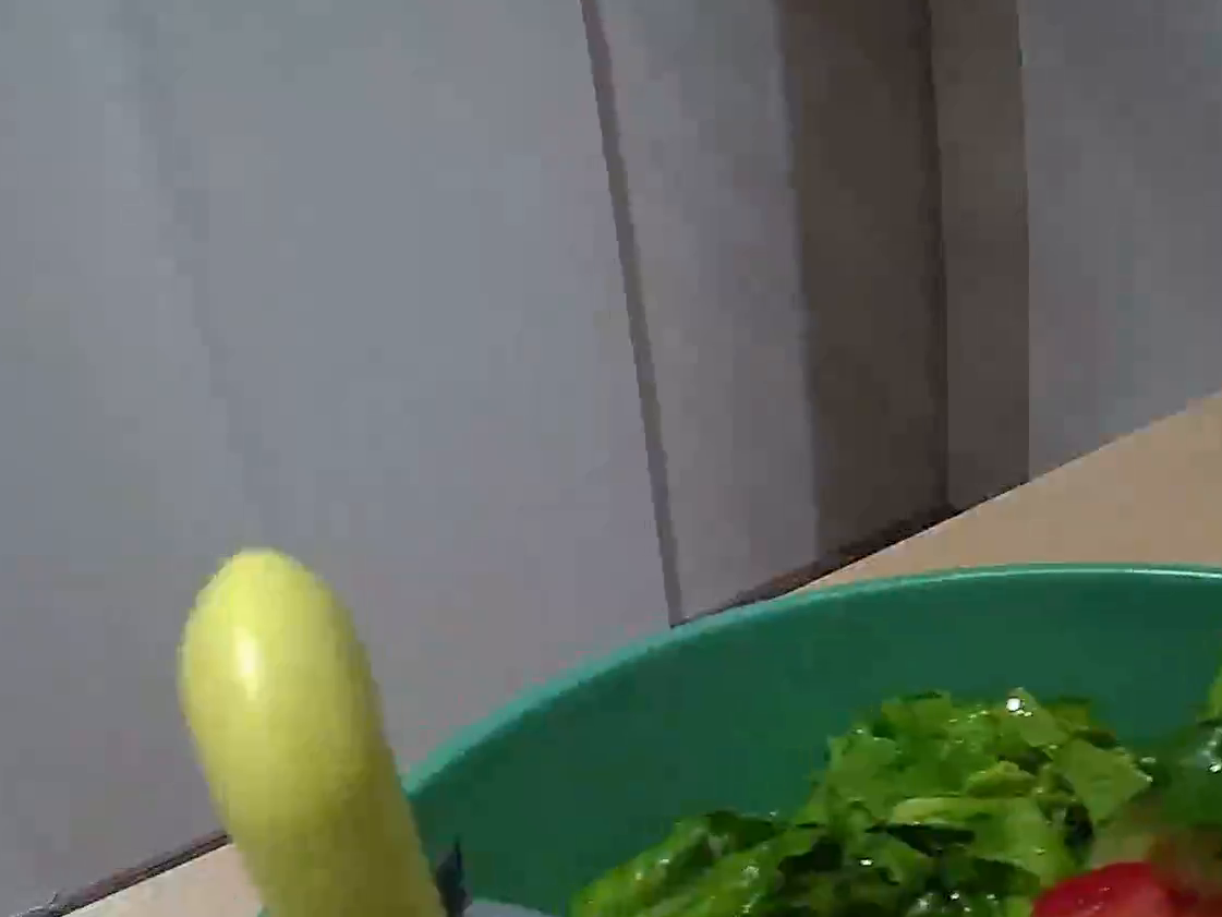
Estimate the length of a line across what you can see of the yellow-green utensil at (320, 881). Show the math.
Actual size ~ 1.2 cm
Opposite edges: (260, 900), (422, 850)
Size in pixels = sqrt((422 - 260)**2 + (900 - 850)**2) = 170 px
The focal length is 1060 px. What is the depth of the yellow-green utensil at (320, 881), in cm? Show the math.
Depth = focal length * actual size / size in pixels = 1060 * 1.2 / 170 = 7.5 cm
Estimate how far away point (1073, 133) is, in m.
1.62
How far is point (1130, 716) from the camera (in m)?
0.20
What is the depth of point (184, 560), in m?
1.42
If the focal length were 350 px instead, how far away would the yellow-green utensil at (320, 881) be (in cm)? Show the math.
Depth = focal length * actual size / size in pixels = 350 * 1.2 / 170 = 2.5 cm
